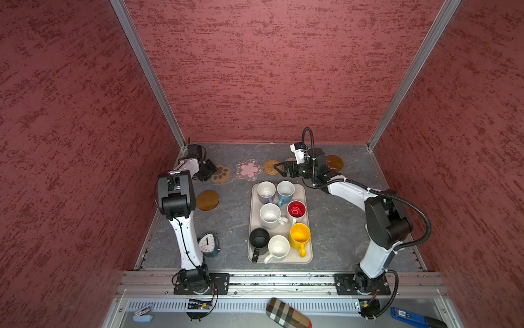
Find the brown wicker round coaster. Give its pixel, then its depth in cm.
(268, 167), 111.4 cm
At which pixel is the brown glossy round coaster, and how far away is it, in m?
(334, 162), 1.136 m
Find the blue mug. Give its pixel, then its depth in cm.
(286, 189), 95.7 cm
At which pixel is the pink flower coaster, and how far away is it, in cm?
(249, 170), 111.3 cm
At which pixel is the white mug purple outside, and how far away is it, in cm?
(266, 190), 98.9 cm
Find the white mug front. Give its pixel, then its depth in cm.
(278, 246), 84.1 cm
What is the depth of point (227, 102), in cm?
103.7
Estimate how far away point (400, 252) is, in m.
0.836
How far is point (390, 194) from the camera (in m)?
0.516
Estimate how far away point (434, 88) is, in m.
0.804
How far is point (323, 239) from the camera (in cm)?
87.4
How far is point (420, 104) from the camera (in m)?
0.874
